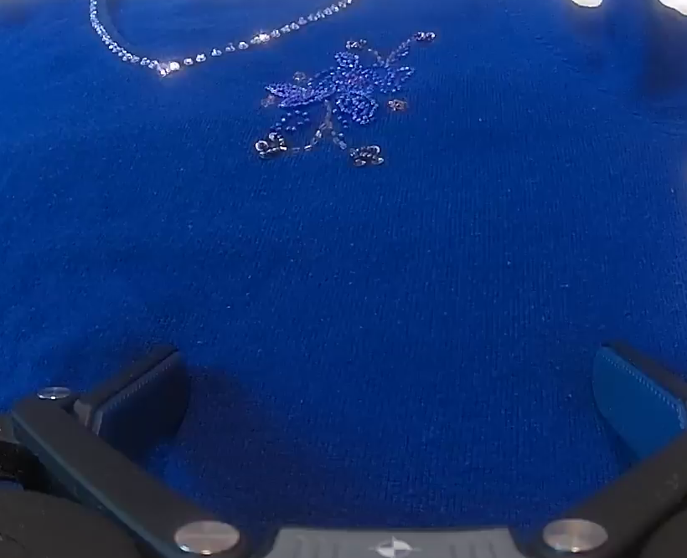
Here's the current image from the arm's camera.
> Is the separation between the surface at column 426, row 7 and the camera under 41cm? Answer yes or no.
yes
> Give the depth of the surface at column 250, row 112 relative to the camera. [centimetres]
I'd estimate 23.8cm.
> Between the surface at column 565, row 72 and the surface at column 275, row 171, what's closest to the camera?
The nearer one is the surface at column 275, row 171.
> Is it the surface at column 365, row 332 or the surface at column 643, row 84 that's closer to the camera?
The nearer one is the surface at column 365, row 332.
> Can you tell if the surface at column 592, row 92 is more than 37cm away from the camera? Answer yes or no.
no
